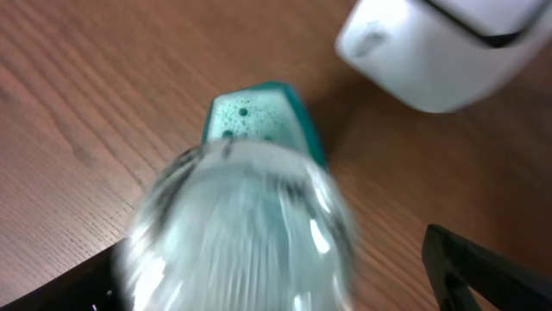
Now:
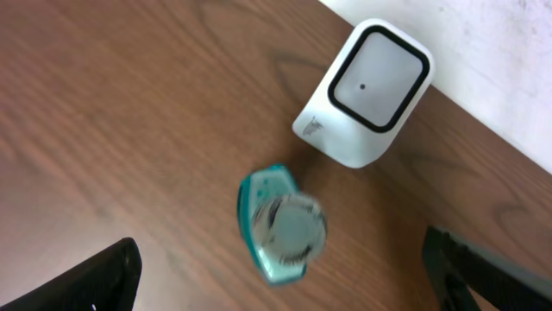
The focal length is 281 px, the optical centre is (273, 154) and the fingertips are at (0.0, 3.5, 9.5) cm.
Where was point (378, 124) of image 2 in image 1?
[484, 32]
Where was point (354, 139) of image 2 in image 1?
[438, 62]
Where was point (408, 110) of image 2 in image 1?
out of view
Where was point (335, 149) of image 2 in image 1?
[404, 80]
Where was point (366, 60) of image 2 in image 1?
out of view
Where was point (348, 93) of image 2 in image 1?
out of view
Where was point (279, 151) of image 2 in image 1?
[315, 82]
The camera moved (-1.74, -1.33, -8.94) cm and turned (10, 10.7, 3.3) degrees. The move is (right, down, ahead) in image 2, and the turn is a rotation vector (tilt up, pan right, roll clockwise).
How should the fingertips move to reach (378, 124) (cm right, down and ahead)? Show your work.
In image 1: (484, 32)
Lens distortion: small
Without the rotation = (484, 32) rotated by (-10, -10.7, -3.3) degrees = (398, 88)
Disparity in y = 88 − 124 = -36 px
Pixels from centre = 88 − 154 = -66 px
Depth = (focal length × move down − pixels from centre × move ahead) ÷ disparity = (281 × (-1.33) − (-66) × (-8.94)) ÷ (-36) = (-373.73 − 590.04) ÷ (-36) = -963.77 ÷ (-36) = 26.8 cm
Right of the camera = (x − centre x) × depth ÷ focal length = (378 − 273) × 26.8 ÷ 281 = 10.0 cm
Down from the camera = (y − centre y) × depth ÷ focal length = (124 − 154) × 26.8 ÷ 281 = -2.9 cm
From the fingertips = (right, down, depth) − fingertips = (10.0, -2.9, 26.8) − (0.0, 3.5, 9.5) = (10.0, -6.4, 17.3) cm
If I closed now, would that point be between the fingertips? no
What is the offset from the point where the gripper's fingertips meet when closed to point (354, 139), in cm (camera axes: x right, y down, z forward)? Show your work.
In image 1: (438, 62)
Lens distortion: small
Without the rotation = (438, 62) rotated by (-10, -10.7, -3.3) degrees = (365, 112)
Disparity in y = 112 − 139 = -27 px
Pixels from centre = 112 − 154 = -42 px
Depth = (focal length × move down − pixels from centre × move ahead) ÷ disparity = (281 × (-1.33) − (-42) × (-8.94)) ÷ (-27) = (-373.73 − 375.48) ÷ (-27) = -749.21 ÷ (-27) = 27.7 cm
Right of the camera = (x − centre x) × depth ÷ focal length = (354 − 273) × 27.7 ÷ 281 = 8.0 cm
Down from the camera = (y − centre y) × depth ÷ focal length = (139 − 154) × 27.7 ÷ 281 = -1.5 cm
From the fingertips = (right, down, depth) − fingertips = (8.0, -1.5, 27.7) − (0.0, 3.5, 9.5) = (8.0, -5.0, 18.2) cm
If I closed now, would that point be between the fingertips? no
